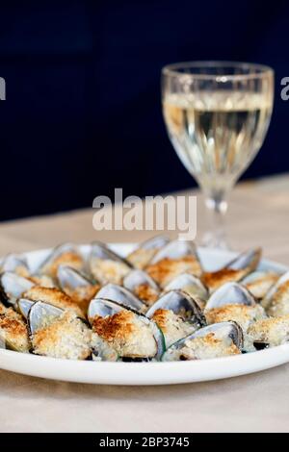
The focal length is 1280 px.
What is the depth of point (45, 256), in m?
0.685
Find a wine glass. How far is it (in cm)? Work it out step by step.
Position in the image: (216, 125)
Opposite edges: (216, 246), (218, 62)
Size in the image = sqrt((218 - 216)^2 + (246 - 62)^2) = 184 px
True size ≈ 11.1 cm
Depth = focal length * true size / size in the image = 1280 * 11.1 / 184 = 77.2 cm
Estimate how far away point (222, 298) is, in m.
0.615
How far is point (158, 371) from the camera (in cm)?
55.2
